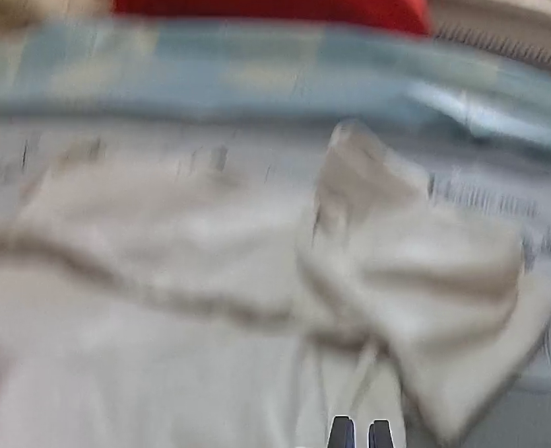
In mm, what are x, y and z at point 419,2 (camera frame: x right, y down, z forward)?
(242, -416, 819)

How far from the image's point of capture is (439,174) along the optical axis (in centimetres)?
53.6

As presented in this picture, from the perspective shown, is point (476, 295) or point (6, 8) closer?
point (476, 295)

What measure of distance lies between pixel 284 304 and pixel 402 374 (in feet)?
0.33

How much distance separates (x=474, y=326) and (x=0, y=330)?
1.134 feet

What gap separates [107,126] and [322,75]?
0.32m

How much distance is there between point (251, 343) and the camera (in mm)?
316

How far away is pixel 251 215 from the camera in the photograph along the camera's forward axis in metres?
0.46

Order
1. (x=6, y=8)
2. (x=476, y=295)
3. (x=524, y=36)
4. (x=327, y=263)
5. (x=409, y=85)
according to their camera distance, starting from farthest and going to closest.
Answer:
(x=524, y=36) > (x=6, y=8) > (x=409, y=85) > (x=327, y=263) > (x=476, y=295)

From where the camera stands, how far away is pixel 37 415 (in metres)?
0.27

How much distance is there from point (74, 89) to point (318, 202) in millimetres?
511

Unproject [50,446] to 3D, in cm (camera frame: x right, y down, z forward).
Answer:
(-13.8, 12.1, 24.9)

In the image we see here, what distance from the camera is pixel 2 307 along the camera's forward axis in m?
0.35

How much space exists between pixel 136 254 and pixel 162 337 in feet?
0.33

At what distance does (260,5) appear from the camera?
0.80 meters

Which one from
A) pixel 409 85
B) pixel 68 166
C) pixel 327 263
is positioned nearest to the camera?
pixel 327 263

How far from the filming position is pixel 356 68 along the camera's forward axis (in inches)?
29.85

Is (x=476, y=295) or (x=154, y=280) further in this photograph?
(x=154, y=280)

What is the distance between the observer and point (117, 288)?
1.206ft

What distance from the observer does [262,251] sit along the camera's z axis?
40.5cm

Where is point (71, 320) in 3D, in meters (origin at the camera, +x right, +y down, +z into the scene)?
(-0.149, 0.063, 0.331)

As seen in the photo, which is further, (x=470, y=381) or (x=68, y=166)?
(x=68, y=166)

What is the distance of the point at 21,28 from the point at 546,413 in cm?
112.5
